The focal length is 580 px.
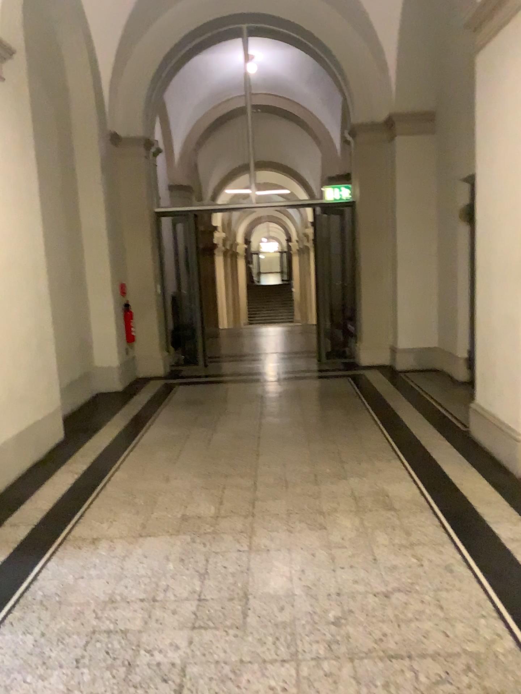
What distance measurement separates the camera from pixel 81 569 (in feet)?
9.02

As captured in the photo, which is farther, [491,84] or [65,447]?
[65,447]

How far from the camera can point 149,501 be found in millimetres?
3498

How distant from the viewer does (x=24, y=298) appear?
4379mm

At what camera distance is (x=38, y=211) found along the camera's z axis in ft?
15.0

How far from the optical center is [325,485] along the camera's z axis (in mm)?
3633

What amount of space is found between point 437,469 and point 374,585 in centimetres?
145

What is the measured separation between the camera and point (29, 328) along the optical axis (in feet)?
14.5

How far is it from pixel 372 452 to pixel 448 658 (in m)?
2.17

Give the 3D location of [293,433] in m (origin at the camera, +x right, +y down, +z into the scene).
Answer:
(0.26, 0.73, 4.72)

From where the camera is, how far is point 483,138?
13.1ft

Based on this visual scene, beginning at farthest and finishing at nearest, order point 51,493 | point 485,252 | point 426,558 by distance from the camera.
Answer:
point 485,252
point 51,493
point 426,558

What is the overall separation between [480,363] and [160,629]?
2.92 m

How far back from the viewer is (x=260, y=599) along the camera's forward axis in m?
2.44

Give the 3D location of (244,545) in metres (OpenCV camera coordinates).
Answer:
(-0.09, 1.01, 2.92)

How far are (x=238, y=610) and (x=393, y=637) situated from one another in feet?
2.05

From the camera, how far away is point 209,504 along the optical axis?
135 inches

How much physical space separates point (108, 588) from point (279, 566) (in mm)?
780

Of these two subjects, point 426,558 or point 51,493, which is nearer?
point 426,558

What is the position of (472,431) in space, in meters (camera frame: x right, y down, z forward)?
(1.58, 0.64, 4.30)

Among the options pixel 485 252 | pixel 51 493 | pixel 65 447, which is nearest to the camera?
pixel 51 493

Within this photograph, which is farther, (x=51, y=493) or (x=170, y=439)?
(x=170, y=439)

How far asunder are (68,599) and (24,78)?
3784mm
